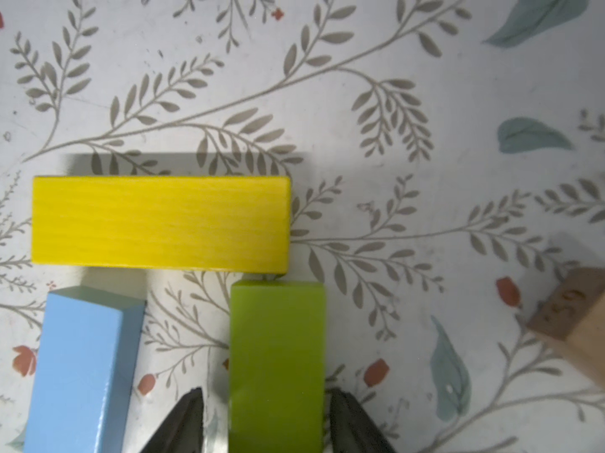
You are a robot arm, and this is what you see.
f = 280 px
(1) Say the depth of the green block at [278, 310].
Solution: I'd say 3.4 inches.
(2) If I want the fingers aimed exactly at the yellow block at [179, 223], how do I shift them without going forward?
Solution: 1.2 inches left and 2.1 inches up, then it's aligned.
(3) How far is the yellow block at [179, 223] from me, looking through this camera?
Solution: I'd say 3.6 inches.
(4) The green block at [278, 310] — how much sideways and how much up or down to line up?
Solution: Translate 0.1 inches right and 1.3 inches up.
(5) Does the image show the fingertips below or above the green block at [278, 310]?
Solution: In the image, the fingertips are below the green block at [278, 310].
